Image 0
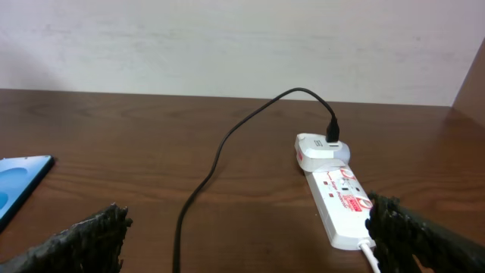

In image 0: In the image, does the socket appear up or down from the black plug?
down

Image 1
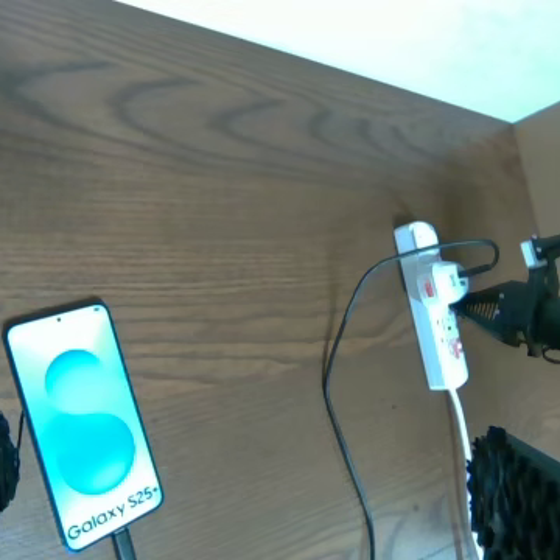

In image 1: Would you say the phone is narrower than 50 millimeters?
no

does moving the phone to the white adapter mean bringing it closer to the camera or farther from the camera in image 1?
farther

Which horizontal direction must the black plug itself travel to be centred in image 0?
left

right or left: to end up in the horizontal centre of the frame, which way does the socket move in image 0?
left

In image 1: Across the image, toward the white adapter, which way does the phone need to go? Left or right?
right

